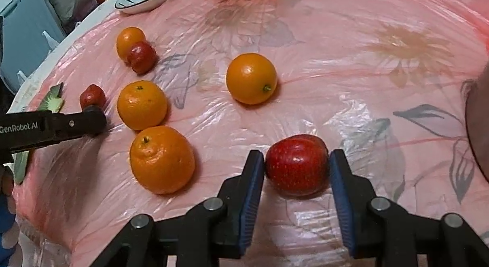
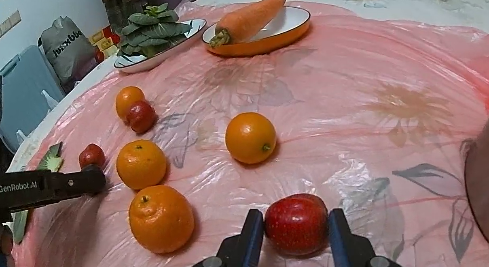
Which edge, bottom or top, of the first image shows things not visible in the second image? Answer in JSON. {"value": "bottom"}
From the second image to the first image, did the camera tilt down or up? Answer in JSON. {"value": "down"}
